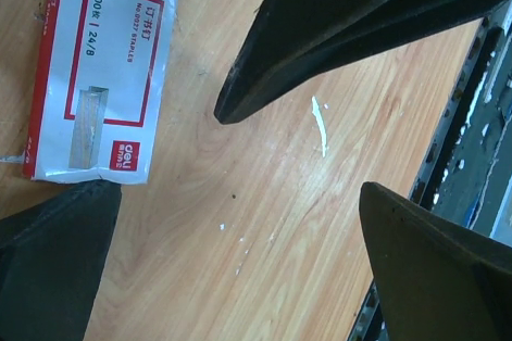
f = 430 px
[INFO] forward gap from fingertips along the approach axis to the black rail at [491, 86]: 0.18 m
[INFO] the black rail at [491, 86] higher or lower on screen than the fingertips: higher
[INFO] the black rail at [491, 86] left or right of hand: right
